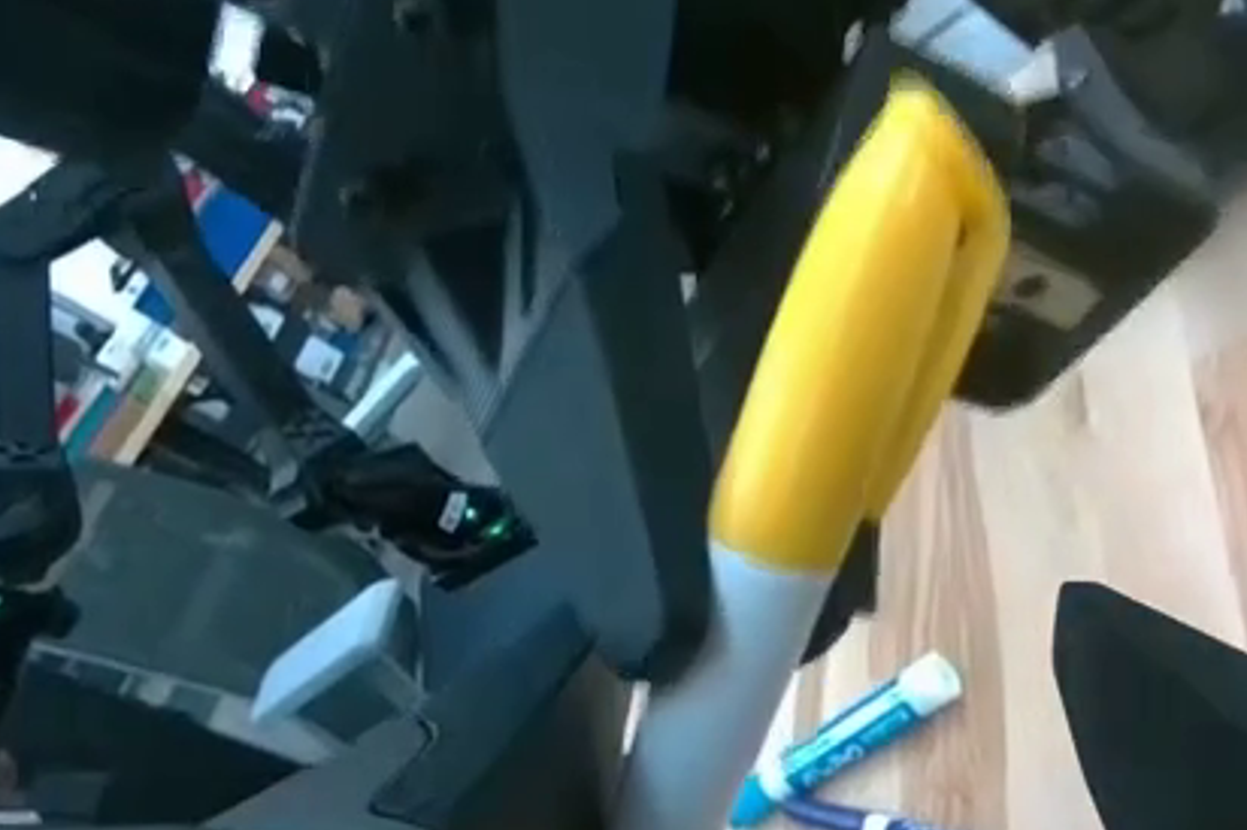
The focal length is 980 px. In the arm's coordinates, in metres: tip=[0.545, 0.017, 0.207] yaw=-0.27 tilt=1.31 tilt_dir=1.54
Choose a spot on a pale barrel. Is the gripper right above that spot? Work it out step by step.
Pale barrel: pixel (709, 692)
Where the gripper would land: (844, 614)
Gap right in the image ~ -0.002 m
Gap up in the image ~ -0.019 m
Image right, in the arm's axes = (cos(yaw), sin(yaw)) = (cos(-0.27), sin(-0.27)) = (0.964, -0.267)
Image up, in the arm's axes = (-sin(yaw), cos(yaw)) = (0.267, 0.964)
Move = gap right * image right + gap up * image up = -0.002 * (0.964, -0.267) + (-0.019) * (0.267, 0.964) = (-0.007, -0.018) m
Target = tip + move = (0.545, 0.017) + (-0.007, -0.018) = (0.538, -0.001) m
Length of the move = sqrt((-0.007)**2 + (-0.018)**2) = 0.019 m
Lined up (within 0.02 m)? 0.019 < 0.02, so yes
